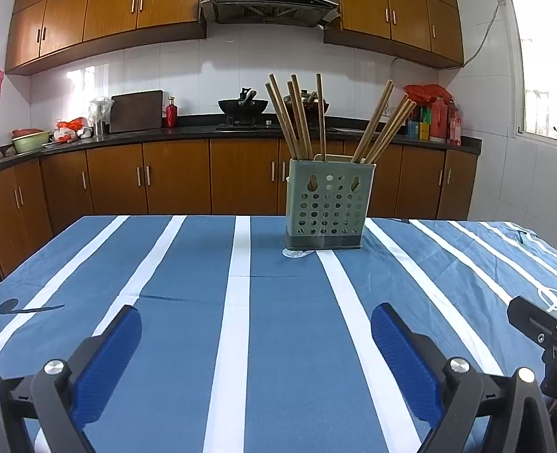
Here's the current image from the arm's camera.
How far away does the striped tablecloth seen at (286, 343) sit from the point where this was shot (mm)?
Estimated at 252 mm.

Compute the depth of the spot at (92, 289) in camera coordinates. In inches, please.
11.6 in, roughly.

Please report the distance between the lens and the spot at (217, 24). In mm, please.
About 1632 mm from the camera.

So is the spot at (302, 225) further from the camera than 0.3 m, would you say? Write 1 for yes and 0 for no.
1

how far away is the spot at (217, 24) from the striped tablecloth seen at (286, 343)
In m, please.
It's about 2.155 m.

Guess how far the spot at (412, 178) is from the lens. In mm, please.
Estimated at 1672 mm.

